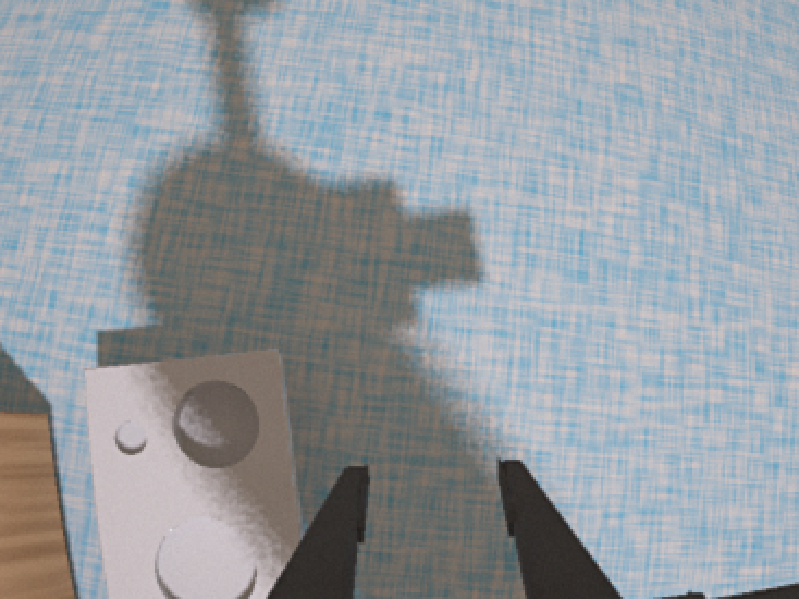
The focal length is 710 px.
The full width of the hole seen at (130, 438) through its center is 1.1cm.
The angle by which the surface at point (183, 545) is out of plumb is 90°.
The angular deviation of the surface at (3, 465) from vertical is 26°.
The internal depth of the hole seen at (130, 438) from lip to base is 0.4cm.
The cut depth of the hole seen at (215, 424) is 1.1cm.
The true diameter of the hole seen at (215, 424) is 2.9cm.
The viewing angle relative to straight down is 15°.
